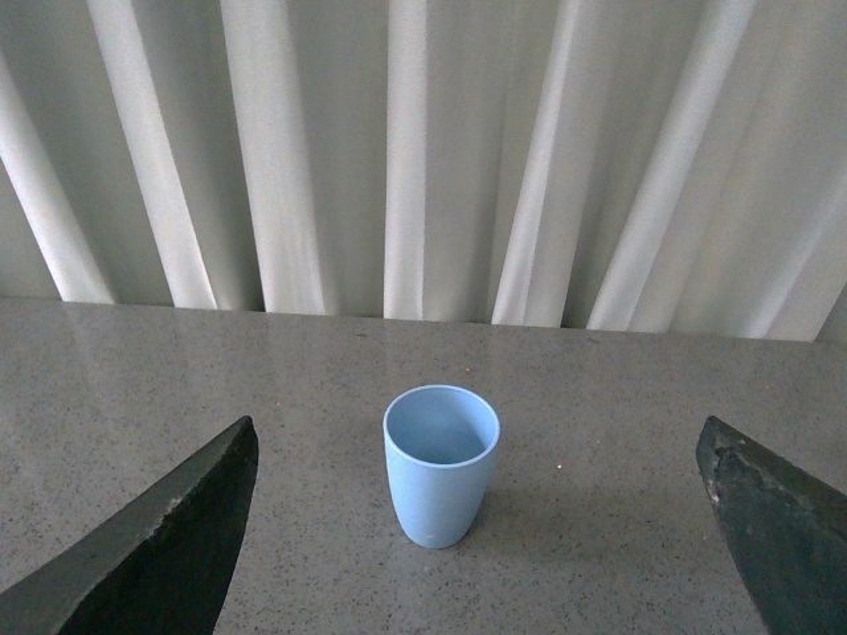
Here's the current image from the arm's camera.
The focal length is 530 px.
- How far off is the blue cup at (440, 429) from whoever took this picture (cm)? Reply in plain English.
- I'd say 40.3 cm.
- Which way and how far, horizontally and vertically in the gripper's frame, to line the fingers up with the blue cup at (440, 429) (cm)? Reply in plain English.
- You'd move 0.5 cm right and 20.0 cm down.
